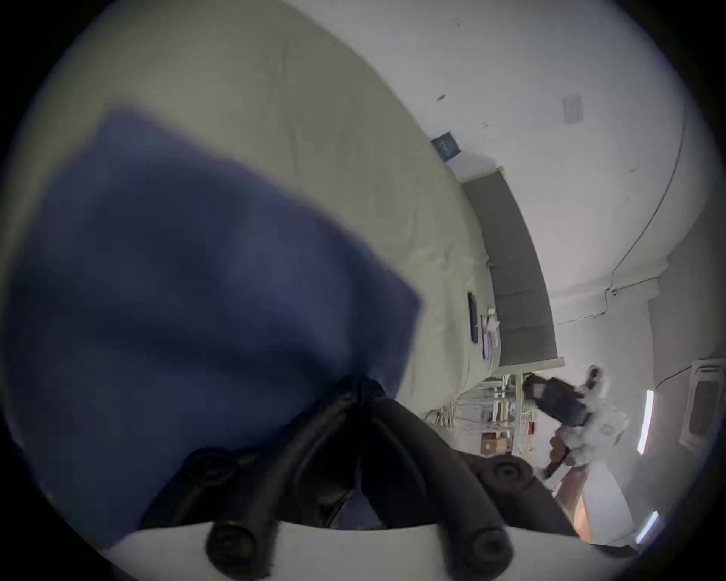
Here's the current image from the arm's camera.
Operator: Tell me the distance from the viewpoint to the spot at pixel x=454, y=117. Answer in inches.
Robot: 32.8 in
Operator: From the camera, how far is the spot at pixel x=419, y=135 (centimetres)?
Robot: 69.2 cm
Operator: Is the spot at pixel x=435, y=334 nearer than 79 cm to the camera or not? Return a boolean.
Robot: true
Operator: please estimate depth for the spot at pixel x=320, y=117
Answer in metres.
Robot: 0.202 m
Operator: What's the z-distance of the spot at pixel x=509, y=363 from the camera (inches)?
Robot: 30.8 in
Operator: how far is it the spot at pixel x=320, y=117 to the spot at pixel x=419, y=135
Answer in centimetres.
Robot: 69.8 cm
